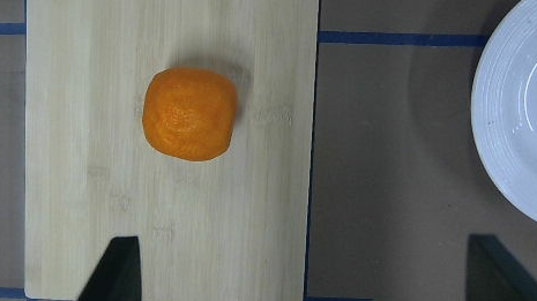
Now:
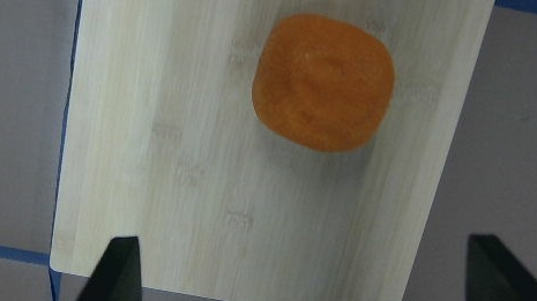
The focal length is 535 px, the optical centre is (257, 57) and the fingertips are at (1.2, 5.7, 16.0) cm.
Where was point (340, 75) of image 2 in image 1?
[190, 103]
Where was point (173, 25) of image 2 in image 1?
[91, 93]
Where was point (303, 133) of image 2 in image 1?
[173, 147]
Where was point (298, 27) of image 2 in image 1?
[163, 76]
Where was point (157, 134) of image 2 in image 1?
[91, 175]
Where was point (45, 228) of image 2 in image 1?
[19, 266]
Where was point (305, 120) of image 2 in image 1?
[172, 137]
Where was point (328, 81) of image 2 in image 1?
[182, 108]
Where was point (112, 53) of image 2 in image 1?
[51, 120]
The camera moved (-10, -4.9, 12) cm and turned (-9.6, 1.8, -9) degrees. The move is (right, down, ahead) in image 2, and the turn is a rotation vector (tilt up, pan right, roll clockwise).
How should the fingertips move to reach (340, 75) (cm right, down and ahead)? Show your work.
In image 1: (190, 103)
Lens distortion: small
Corrected for the turn = (190, 103) rotated by (9.6, -1.8, 9) degrees = (173, 1)
Disparity in x = 173 − 340 = -167 px
Pixels from centre = 173 − 257 = -84 px
Depth = (focal length × move right − pixels from centre × move ahead) / disparity = (535 × (-10) − (-84) × 12) / (-167) = (-5350 − (-1008)) / (-167) = -4342 / (-167) = 26.0 cm
Right of the camera = (x − centre x) × depth / focal length = (340 − 257) × 26.0 / 535 = 4.0 cm
Down from the camera = (y − centre y) × depth / focal length = (75 − 57) × 26.0 / 535 = 0.9 cm
From the fingertips = (right, down, depth) − fingertips = (4.0, 0.9, 26.0) − (1.2, 5.7, 16.0) = (2.8, -4.8, 10.0) cm
Would the fingertips close on that exact spot? no
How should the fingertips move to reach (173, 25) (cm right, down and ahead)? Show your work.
In image 1: (91, 93)
Lens distortion: small
Corrected for the turn = (91, 93) rotated by (9.6, -1.8, 9) degrees = (75, -25)
Disparity in x = 75 − 173 = -98 px
Pixels from centre = 75 − 257 = -182 px
Depth = (focal length × move right − pixels from centre × move ahead) / disparity = (535 × (-10) − (-182) × 12) / (-98) = (-5350 − (-2184)) / (-98) = -3166 / (-98) = 32.3 cm
Right of the camera = (x − centre x) × depth / focal length = (173 − 257) × 32.3 / 535 = -5.1 cm
Down from the camera = (y − centre y) × depth / focal length = (25 − 57) × 32.3 / 535 = -1.9 cm
From the fingertips = (right, down, depth) − fingertips = (-5.1, -1.9, 32.3) − (1.2, 5.7, 16.0) = (-6.3, -7.6, 16.3) cm
Would the fingertips close on that exact spot? no
